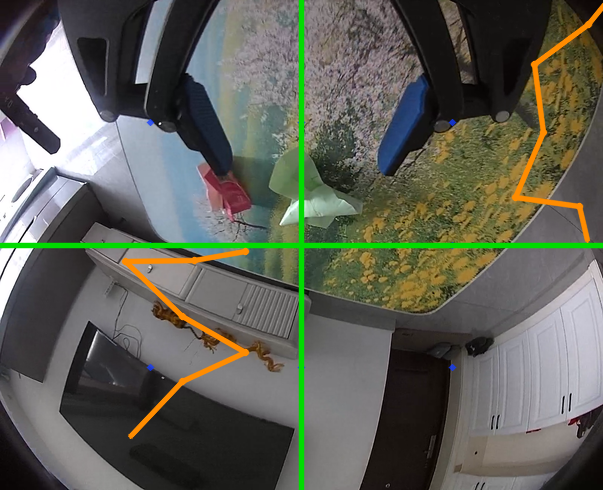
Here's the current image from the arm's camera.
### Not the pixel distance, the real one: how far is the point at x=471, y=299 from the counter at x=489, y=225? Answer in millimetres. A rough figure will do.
1251 mm

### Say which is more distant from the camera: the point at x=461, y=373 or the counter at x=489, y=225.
The point at x=461, y=373

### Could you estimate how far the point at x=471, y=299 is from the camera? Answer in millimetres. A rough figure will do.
1102 mm

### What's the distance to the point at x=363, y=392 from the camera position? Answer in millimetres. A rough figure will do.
1107 mm

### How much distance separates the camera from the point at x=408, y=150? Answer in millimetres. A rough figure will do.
86 mm

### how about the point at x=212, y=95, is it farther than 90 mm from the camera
Yes

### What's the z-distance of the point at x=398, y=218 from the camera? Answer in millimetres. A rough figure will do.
248 mm

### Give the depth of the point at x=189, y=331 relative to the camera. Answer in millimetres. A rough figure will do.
1224 mm

